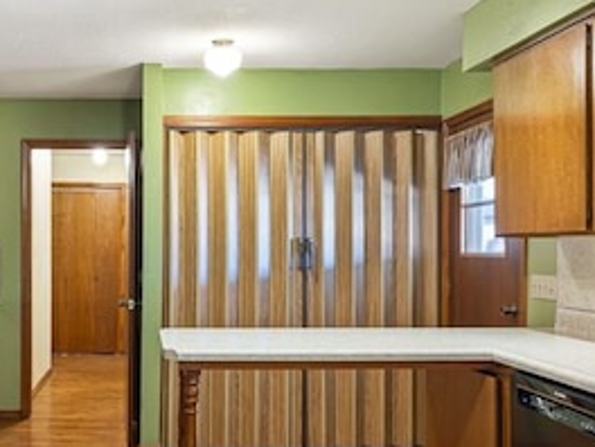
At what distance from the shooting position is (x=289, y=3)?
11.2 ft

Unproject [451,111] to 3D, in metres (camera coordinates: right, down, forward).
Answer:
(0.88, -0.66, 4.70)

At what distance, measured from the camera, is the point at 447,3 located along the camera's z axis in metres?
3.55

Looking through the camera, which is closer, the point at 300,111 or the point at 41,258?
the point at 300,111

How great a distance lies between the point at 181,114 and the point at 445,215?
1.75 meters

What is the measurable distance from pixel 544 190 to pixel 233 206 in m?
2.03

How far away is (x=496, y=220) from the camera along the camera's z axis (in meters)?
3.37

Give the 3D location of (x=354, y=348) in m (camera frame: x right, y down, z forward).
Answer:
(0.20, 0.47, 2.78)

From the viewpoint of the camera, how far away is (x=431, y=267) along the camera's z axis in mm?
4790

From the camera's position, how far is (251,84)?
461cm

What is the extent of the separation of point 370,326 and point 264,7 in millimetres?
2138

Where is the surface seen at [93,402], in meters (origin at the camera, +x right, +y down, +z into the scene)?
(-1.67, 1.48, 5.66)

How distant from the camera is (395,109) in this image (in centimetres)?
477

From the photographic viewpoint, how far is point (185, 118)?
4.49 metres

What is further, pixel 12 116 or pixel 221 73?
pixel 12 116

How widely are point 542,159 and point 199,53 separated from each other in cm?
198

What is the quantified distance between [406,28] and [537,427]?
2179 mm

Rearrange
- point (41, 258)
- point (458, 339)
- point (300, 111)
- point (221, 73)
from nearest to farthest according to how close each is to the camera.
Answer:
1. point (458, 339)
2. point (221, 73)
3. point (300, 111)
4. point (41, 258)

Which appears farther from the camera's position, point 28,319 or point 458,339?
point 28,319

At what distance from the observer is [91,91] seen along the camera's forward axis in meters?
4.91

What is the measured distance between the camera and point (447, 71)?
188 inches

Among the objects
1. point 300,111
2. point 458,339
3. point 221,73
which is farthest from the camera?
point 300,111

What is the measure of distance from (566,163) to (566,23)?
20.0 inches
